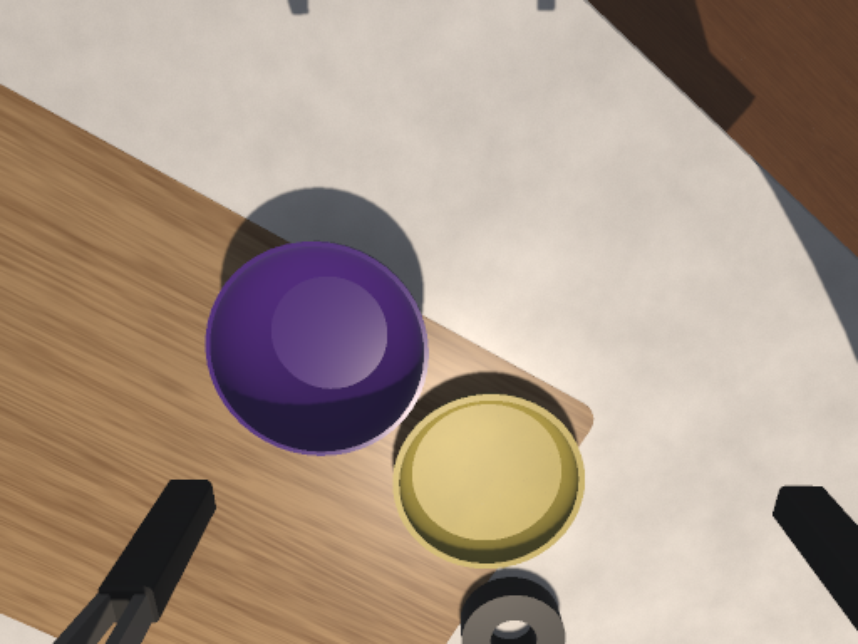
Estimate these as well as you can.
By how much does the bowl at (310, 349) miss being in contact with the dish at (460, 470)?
1.0 inches

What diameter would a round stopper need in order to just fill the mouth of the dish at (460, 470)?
4.5 inches

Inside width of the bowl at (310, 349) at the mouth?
4.6 inches

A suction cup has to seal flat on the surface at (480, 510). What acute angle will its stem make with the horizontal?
90 degrees

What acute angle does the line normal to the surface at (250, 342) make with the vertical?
50 degrees

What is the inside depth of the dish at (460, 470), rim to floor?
0.5 inches

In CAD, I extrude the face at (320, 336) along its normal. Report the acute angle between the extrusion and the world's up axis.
0 degrees

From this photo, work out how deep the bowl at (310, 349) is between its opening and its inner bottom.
1.7 inches

